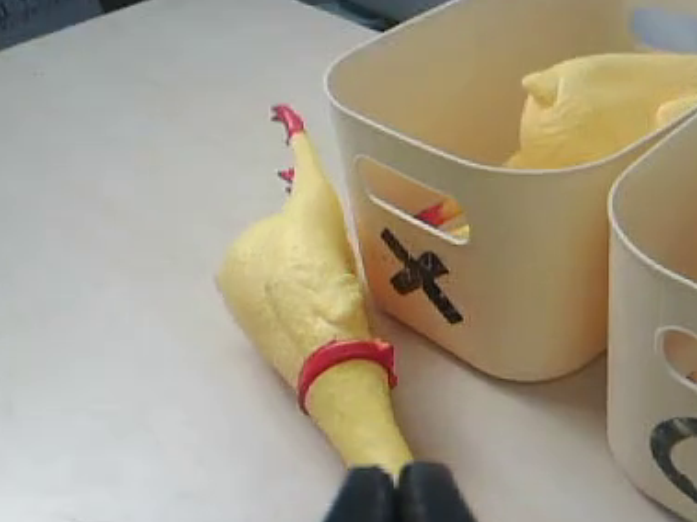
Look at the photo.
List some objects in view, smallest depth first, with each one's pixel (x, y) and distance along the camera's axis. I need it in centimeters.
- yellow rubber chicken: [291, 283], 45.4 cm
- yellow rubber chicken: [447, 215], 46.2 cm

